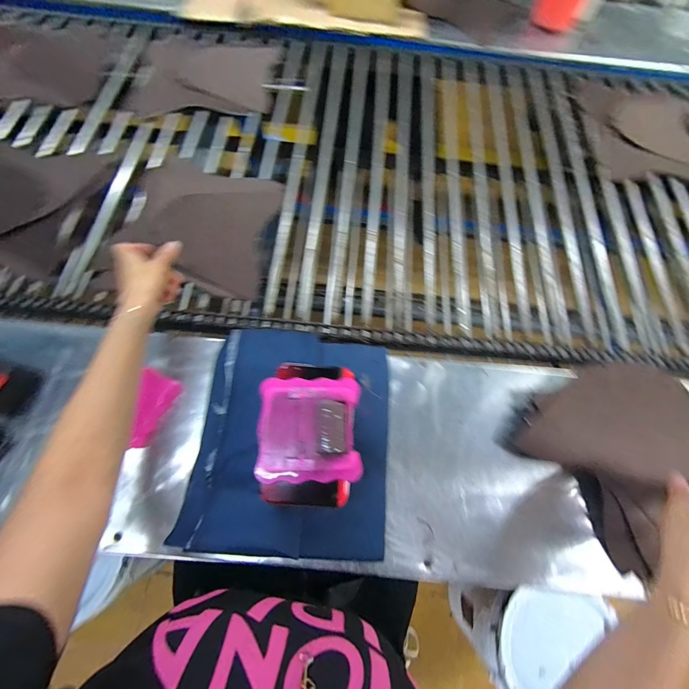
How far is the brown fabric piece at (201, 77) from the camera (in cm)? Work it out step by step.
Opposite edges: (134, 82), (271, 77)
True size: about 33.3 cm
Apparent size = sqrt((271 - 134)^2 + (82 - 77)^2) = 137 px
Focal length: about 310 px
Depth = focal length * true size / apparent size = 310 * 33.3 / 137 = 75.4 cm
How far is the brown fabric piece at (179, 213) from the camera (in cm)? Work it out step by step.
Opposite edges: (94, 256), (255, 296)
True size: about 30.7 cm
Apparent size = sqrt((255 - 94)^2 + (296 - 256)^2) = 166 px
Depth = focal length * true size / apparent size = 310 * 30.7 / 166 = 57.3 cm
